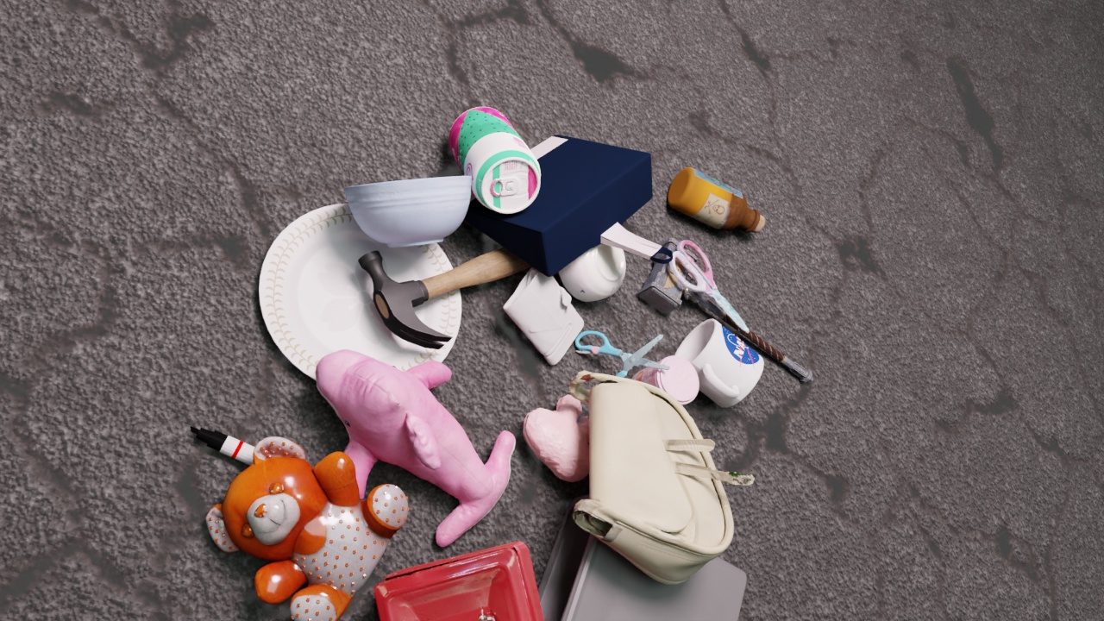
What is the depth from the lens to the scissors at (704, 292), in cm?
115.1
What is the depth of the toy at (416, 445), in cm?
86.9
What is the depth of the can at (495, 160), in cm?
101.7
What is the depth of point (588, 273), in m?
1.06
